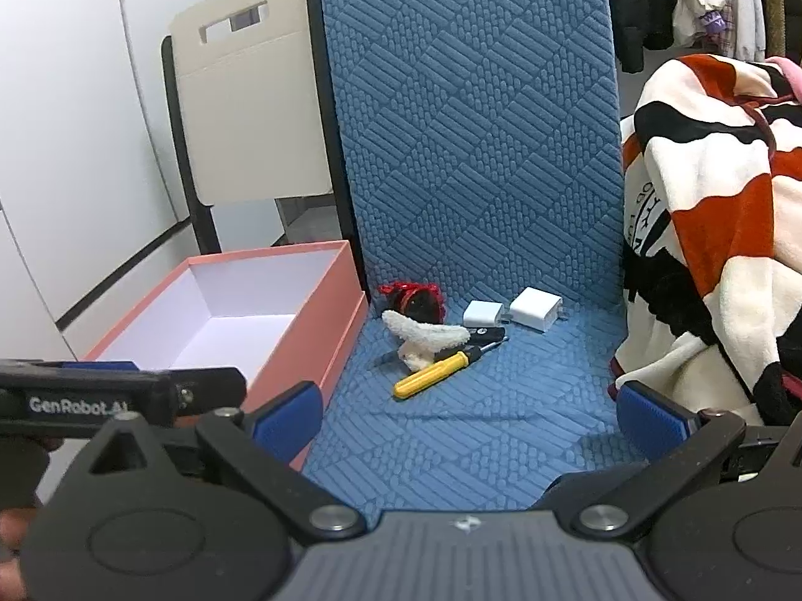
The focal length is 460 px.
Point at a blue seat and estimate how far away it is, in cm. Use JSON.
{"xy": [471, 50], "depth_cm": 50.5}
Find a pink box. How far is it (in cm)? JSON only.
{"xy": [253, 302], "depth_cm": 68.8}
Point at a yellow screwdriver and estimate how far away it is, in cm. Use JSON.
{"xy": [433, 374], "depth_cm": 51.3}
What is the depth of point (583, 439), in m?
0.42
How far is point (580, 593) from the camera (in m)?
0.04
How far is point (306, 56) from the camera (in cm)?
54.1
